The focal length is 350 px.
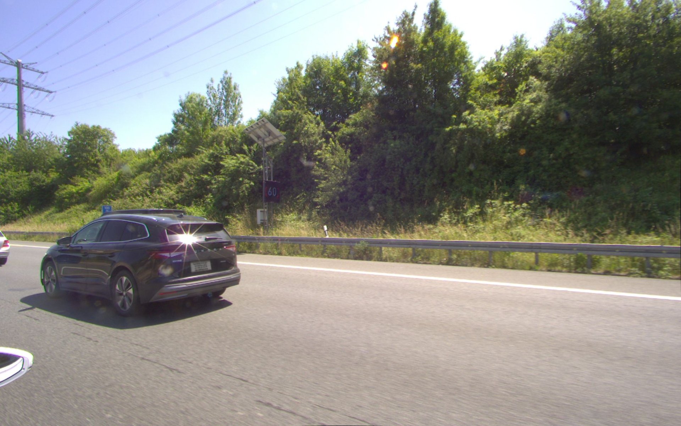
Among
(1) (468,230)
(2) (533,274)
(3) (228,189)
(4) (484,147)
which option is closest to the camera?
(2) (533,274)

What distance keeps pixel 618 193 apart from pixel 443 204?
691 cm

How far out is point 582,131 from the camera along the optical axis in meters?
15.3

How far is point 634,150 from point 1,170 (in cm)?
7137

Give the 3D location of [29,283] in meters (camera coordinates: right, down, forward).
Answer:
(-7.70, 1.51, 8.61)

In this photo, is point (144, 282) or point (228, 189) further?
point (228, 189)

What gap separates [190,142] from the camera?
3522 centimetres

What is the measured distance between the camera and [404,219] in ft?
57.0

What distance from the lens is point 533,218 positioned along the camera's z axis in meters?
14.4

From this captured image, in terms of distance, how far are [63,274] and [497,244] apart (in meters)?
11.4

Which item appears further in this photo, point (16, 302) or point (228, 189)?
point (228, 189)

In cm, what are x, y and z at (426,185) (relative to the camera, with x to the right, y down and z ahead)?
(429, -161, 1737)

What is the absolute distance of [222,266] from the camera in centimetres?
602

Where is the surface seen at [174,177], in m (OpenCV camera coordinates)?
(-14.25, -3.45, 29.88)

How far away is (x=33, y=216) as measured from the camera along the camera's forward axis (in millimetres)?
42834

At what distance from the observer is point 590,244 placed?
34.9 feet

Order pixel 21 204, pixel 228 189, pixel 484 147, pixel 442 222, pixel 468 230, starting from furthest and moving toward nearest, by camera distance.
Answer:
pixel 21 204 > pixel 228 189 > pixel 484 147 > pixel 442 222 > pixel 468 230

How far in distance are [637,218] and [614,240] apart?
95.3 inches

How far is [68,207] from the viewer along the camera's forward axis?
131 ft

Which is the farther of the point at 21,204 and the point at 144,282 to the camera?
the point at 21,204

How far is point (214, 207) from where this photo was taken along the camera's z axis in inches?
922

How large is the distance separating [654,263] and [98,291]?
13241mm

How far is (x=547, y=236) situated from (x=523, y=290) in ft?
17.4
